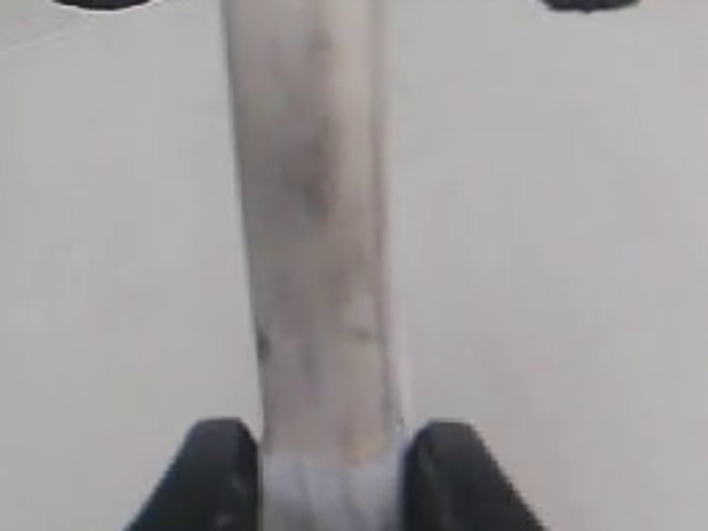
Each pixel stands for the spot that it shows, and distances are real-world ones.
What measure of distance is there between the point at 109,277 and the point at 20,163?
0.455ft

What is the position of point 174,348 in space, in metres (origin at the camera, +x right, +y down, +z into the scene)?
(-0.070, 0.032, 0.524)

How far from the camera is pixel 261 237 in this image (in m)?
0.09

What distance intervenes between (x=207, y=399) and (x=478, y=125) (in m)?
0.18

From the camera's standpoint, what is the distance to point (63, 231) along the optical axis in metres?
0.61

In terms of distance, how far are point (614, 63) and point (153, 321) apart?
0.24 metres

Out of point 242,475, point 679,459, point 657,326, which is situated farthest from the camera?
point 657,326

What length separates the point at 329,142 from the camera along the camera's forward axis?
0.285ft

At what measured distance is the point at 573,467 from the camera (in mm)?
424

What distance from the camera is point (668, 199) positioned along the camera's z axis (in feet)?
1.70

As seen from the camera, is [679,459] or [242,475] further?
[679,459]

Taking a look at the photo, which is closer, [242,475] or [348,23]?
[348,23]

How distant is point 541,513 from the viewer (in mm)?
413

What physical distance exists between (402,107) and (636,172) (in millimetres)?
131

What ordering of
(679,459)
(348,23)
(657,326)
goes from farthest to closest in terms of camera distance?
(657,326), (679,459), (348,23)

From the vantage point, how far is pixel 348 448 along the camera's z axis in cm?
9.8

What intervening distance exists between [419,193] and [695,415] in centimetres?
17.5

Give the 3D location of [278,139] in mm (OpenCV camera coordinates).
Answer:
(-5, -8, 87)

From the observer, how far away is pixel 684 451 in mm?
417

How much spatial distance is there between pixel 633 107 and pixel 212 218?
18.9 centimetres

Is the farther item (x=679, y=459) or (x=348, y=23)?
(x=679, y=459)

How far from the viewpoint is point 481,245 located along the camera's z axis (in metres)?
0.52

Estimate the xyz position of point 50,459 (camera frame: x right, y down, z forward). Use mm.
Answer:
(-110, 70, 491)
